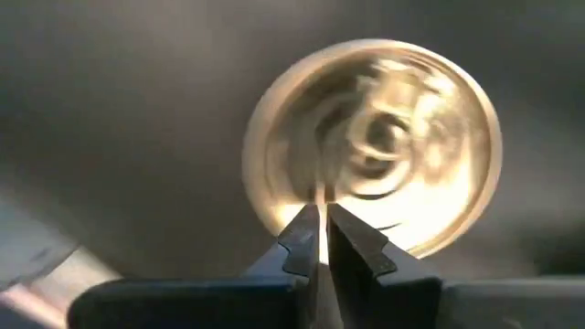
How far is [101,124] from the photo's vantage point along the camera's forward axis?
171 mm

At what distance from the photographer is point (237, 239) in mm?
191

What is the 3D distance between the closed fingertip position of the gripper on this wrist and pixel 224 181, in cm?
8.6

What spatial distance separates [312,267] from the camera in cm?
6.4

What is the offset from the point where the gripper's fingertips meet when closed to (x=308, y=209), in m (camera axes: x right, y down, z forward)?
(-0.007, -0.004, -0.012)

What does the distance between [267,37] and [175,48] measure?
0.156 ft

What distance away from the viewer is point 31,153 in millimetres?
184

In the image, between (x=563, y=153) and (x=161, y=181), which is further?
(x=161, y=181)

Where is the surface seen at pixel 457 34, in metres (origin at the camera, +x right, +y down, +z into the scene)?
(0.072, -0.059, 0.133)

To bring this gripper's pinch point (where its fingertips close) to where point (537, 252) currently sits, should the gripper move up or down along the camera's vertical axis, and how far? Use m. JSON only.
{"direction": "down", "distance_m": 0.032}

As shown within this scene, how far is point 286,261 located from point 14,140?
21.2 centimetres

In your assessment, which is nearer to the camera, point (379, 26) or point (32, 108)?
point (379, 26)

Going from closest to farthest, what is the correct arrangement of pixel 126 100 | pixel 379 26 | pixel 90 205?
pixel 379 26 → pixel 126 100 → pixel 90 205

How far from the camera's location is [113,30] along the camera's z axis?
14.9 cm

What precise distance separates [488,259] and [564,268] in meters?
0.042

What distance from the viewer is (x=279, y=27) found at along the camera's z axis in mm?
140

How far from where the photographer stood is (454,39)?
0.439 ft

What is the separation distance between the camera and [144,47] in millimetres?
151

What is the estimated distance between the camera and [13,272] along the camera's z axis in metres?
0.223

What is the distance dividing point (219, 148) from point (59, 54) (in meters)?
0.098

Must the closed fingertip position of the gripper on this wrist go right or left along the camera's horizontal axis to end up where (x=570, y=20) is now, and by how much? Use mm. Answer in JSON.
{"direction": "right", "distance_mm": 107}

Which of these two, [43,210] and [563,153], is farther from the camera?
[43,210]

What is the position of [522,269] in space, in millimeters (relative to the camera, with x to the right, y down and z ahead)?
(134, 62, 175)

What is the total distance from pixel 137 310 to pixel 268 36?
0.438 ft

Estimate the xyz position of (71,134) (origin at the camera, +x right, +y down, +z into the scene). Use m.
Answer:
(-0.135, -0.018, 0.176)

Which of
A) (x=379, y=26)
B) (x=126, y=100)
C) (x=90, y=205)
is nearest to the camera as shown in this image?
(x=379, y=26)

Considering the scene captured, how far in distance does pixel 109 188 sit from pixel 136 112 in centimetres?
5.8
